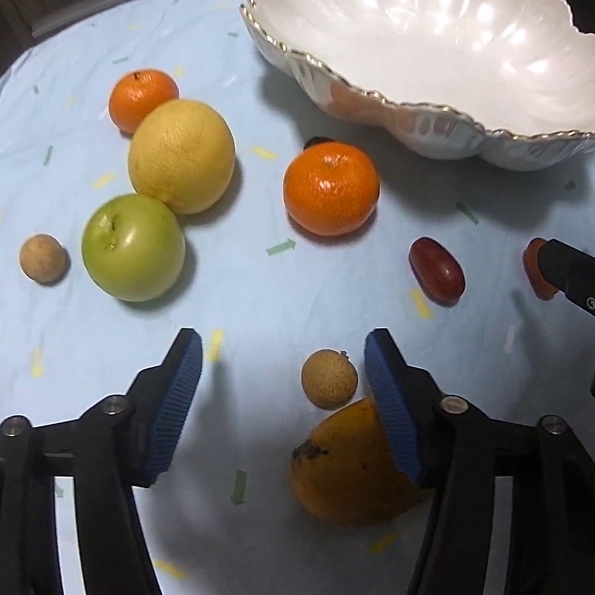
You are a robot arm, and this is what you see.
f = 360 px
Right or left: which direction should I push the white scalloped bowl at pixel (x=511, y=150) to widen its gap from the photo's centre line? Right
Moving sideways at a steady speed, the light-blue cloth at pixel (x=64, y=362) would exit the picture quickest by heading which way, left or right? Left
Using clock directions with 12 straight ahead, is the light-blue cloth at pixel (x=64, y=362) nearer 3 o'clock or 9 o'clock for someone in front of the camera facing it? 3 o'clock
